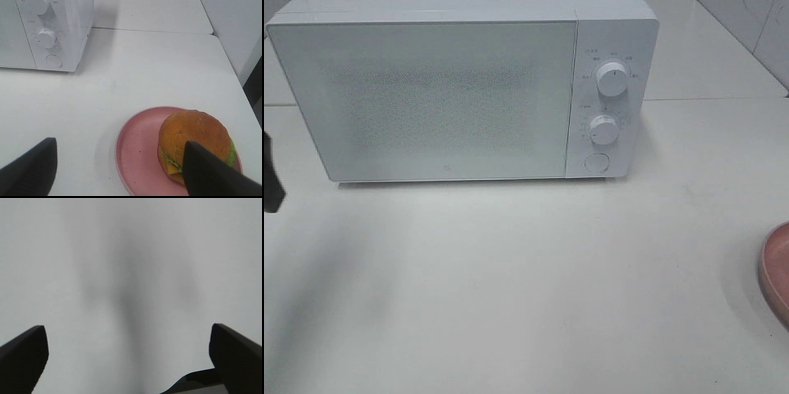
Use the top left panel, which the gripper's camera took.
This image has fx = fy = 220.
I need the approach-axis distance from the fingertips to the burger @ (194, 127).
171 millimeters
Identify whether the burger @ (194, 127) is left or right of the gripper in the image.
right
